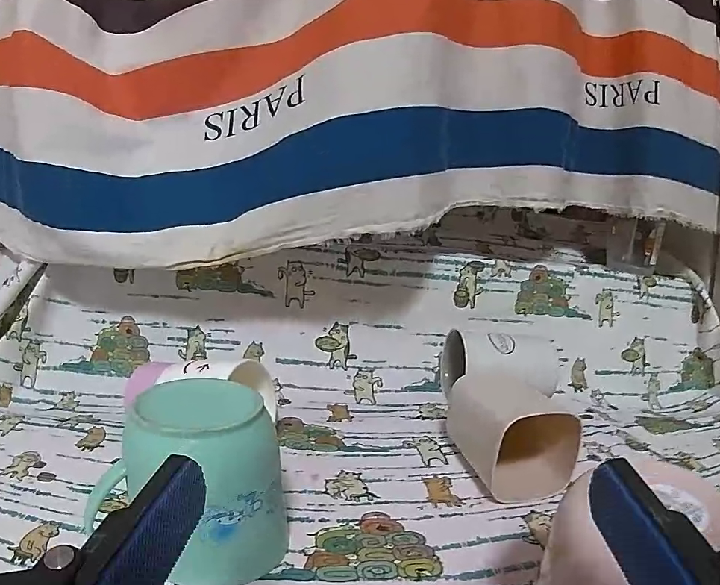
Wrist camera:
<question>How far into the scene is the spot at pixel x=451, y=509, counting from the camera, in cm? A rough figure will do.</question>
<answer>28 cm.</answer>
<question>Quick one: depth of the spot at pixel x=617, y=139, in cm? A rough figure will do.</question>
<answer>52 cm.</answer>
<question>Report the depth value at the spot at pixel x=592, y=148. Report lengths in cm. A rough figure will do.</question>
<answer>54 cm.</answer>
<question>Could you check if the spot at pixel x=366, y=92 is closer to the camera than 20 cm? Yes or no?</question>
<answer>No.</answer>
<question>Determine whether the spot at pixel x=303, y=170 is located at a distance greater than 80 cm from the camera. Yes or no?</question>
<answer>No.</answer>
